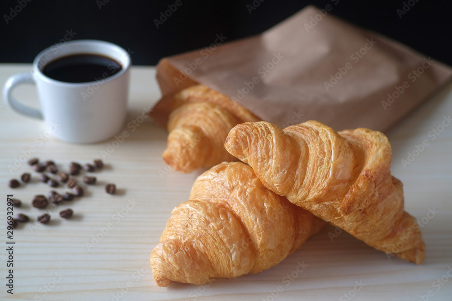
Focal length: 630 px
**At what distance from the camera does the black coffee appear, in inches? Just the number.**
22.1

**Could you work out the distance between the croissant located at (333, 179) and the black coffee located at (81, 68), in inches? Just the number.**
10.2

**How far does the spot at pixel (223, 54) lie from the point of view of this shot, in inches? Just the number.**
24.0

